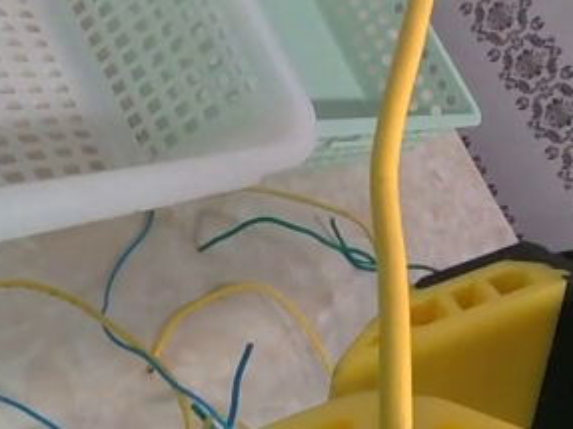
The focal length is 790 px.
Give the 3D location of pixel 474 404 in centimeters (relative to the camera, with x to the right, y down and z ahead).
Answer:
(4.5, 4.5, 18.6)

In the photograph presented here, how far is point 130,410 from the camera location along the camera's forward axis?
0.371 m

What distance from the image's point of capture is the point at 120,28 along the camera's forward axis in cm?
42.8

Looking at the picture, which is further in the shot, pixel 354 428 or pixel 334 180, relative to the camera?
pixel 334 180

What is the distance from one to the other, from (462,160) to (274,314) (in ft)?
1.066

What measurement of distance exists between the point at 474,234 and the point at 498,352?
19.38 inches

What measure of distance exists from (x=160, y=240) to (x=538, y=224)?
1.555ft

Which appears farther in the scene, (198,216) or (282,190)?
(282,190)

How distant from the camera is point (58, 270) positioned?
0.381 meters

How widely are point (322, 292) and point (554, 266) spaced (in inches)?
12.12

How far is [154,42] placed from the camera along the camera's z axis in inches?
16.67

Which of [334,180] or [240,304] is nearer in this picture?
[240,304]

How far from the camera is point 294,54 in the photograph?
606mm

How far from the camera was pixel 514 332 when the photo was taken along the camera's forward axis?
0.183 metres

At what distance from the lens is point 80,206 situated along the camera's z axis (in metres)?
0.268

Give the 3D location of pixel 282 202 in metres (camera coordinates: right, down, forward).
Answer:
(-0.001, -0.008, 0.513)

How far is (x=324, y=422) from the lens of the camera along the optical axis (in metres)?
0.085
